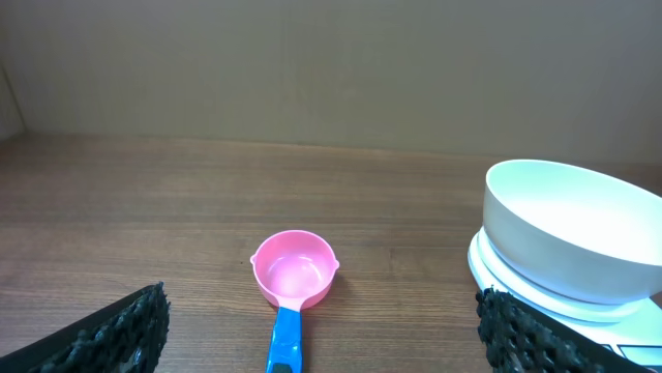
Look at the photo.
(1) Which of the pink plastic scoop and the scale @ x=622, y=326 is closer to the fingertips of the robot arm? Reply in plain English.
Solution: It's the pink plastic scoop.
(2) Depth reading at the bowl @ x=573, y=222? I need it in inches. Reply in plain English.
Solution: Approximately 14.3 inches.
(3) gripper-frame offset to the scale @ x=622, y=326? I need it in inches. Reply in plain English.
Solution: Shift 9.5 inches right, 6.0 inches down and 5.0 inches forward.
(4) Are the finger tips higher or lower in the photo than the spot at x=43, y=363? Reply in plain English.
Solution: In the photo, the finger tips appear higher than the spot at x=43, y=363.
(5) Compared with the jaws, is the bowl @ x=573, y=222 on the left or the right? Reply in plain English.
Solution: Right for the bowl @ x=573, y=222.
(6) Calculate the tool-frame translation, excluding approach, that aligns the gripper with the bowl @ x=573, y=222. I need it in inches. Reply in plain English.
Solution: Aligning the claw with the bowl @ x=573, y=222 in the gripper frame takes 10.4 inches right and 4.8 inches down.
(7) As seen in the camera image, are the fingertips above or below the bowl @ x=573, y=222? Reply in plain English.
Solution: The fingertips appear below the bowl @ x=573, y=222 in the camera image.
